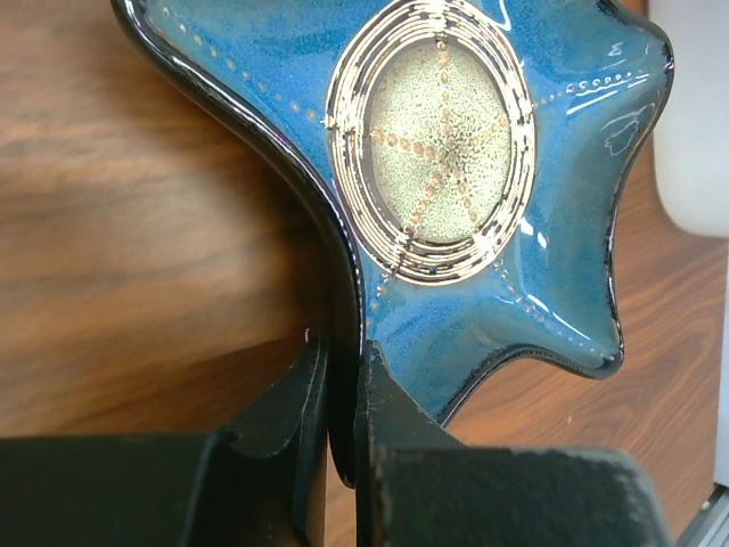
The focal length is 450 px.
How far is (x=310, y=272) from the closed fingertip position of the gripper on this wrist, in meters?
0.029

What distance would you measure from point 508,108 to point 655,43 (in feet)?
0.217

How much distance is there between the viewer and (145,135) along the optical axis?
117 mm

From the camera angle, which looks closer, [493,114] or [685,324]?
[493,114]

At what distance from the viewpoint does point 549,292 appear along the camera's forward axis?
19.3cm

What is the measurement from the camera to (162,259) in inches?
4.82

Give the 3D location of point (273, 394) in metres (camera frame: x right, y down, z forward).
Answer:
(-0.021, 0.025, 0.095)

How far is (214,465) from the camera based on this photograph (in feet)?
0.107

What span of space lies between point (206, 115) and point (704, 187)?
28.7 cm

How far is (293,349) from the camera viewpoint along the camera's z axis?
0.492 feet

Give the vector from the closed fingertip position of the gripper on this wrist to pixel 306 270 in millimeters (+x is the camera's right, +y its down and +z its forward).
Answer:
(-14, -27, 2)

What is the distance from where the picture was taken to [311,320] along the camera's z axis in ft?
0.502

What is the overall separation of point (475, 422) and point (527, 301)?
66 millimetres

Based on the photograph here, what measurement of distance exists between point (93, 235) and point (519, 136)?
0.524 ft

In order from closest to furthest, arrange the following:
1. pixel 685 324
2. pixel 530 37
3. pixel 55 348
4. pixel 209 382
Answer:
pixel 55 348
pixel 209 382
pixel 530 37
pixel 685 324

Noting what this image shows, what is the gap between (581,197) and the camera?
0.629 feet

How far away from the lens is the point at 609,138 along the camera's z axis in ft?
0.621

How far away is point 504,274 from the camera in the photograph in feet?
0.618

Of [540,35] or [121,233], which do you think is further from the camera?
[540,35]

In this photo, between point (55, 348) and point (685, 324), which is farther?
point (685, 324)

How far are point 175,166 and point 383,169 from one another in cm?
6.6

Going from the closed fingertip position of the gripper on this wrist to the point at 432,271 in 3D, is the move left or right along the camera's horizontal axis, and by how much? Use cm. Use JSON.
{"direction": "right", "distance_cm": 3.1}

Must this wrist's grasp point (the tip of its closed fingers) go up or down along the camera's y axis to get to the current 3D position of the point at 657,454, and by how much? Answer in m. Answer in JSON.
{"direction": "down", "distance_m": 0.122}

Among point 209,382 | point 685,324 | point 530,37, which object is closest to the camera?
point 209,382

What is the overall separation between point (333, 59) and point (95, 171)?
76 millimetres

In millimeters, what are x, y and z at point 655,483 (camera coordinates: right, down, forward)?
(236, 172, 365)

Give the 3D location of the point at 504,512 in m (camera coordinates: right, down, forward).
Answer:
(0.009, 0.016, 0.030)
